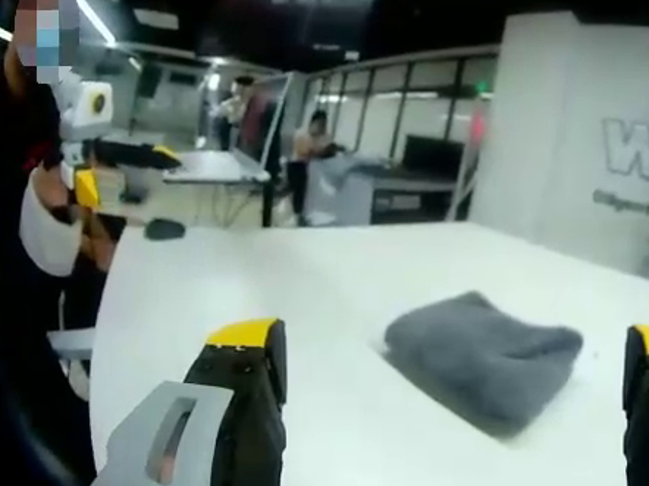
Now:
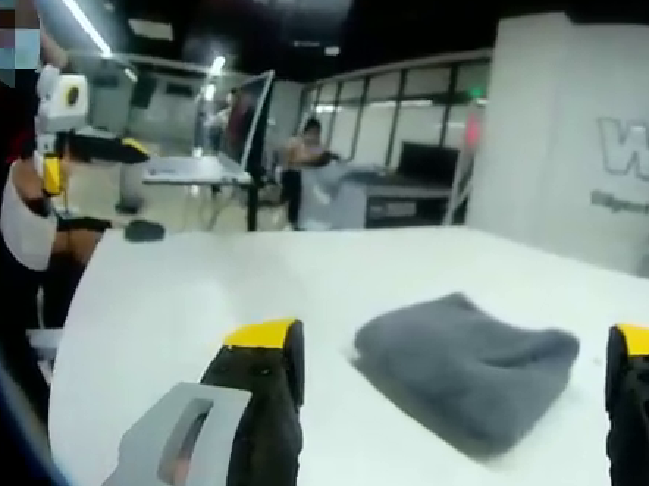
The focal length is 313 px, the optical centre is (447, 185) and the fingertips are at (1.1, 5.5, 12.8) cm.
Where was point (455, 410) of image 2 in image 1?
[479, 396]
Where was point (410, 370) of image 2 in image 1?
[439, 362]
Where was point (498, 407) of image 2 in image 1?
[514, 393]
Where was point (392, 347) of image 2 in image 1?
[423, 341]
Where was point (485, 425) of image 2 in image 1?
[503, 408]
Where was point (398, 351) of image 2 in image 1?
[428, 345]
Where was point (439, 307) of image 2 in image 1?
[460, 305]
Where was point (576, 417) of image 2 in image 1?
[578, 403]
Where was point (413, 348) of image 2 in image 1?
[441, 342]
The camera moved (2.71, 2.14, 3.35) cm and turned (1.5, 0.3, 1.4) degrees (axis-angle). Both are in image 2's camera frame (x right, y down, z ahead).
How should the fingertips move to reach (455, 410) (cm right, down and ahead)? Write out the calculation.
In image 1: (479, 396)
Lens distortion: too large to triangulate
Depth by eye ≈ 20.6 cm
Right of the camera ≈ 0.7 cm
Down from the camera ≈ 18.4 cm
From the fingertips = (right, down, depth) − fingertips = (0.7, 18.4, 20.6) − (1.1, 5.5, 12.8) = (-0.4, 12.9, 7.8) cm
Between the fingers? no
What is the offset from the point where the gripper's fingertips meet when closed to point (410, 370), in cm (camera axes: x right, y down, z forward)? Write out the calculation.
In image 1: (439, 362)
Lens distortion: too large to triangulate
Depth by eye ≈ 24.7 cm
Right of the camera ≈ -3.3 cm
Down from the camera ≈ 16.9 cm
From the fingertips = (right, down, depth) − fingertips = (-3.3, 16.9, 24.7) − (1.1, 5.5, 12.8) = (-4.4, 11.4, 11.9) cm
Between the fingers? no
